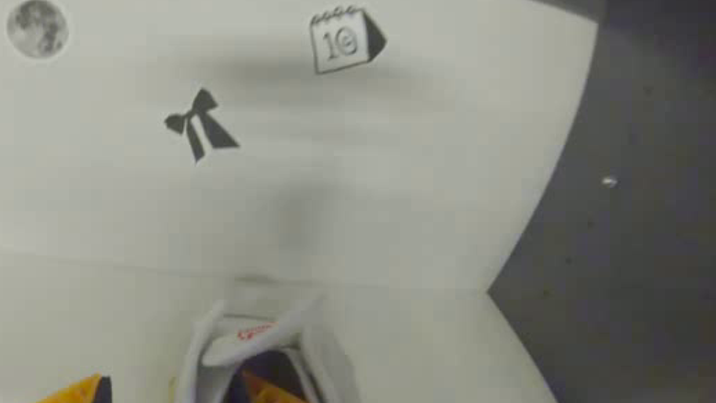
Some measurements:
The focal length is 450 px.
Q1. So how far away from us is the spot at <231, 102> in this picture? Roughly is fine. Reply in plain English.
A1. It's roughly 0.23 m from the lens.

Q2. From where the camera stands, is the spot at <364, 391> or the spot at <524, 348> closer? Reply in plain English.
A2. the spot at <364, 391>

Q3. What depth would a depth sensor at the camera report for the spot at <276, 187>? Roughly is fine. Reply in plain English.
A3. About 0.27 m from the camera.

